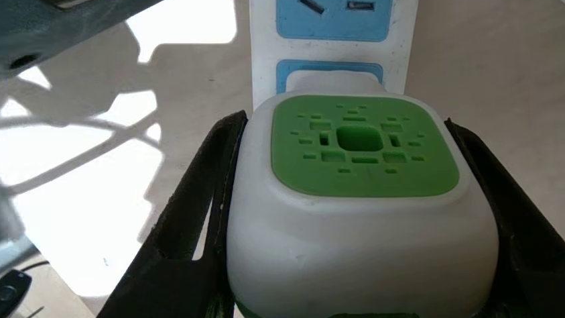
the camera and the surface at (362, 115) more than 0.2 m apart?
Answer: Nope.
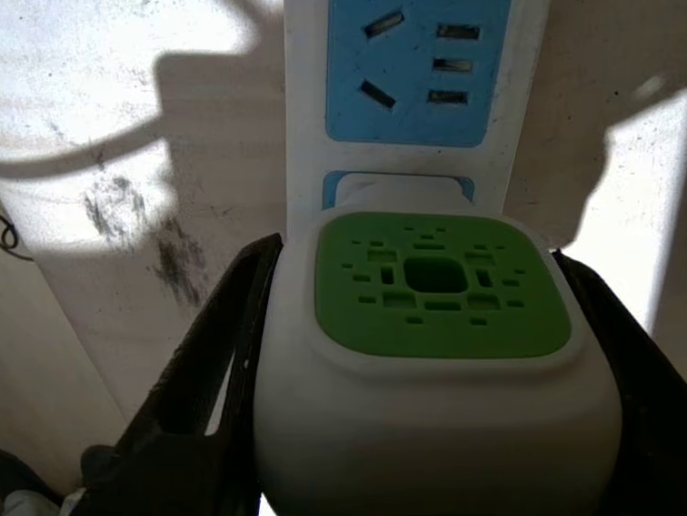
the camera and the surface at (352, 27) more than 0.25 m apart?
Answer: Nope.
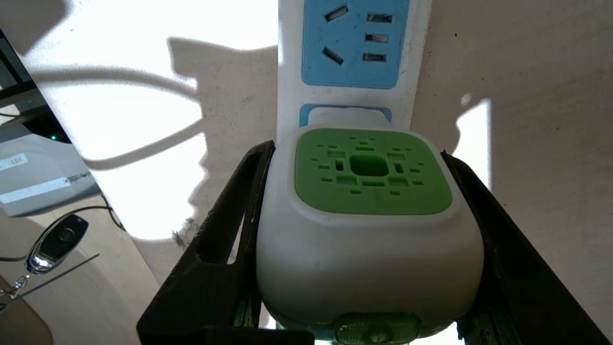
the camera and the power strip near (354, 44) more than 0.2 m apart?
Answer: Nope.
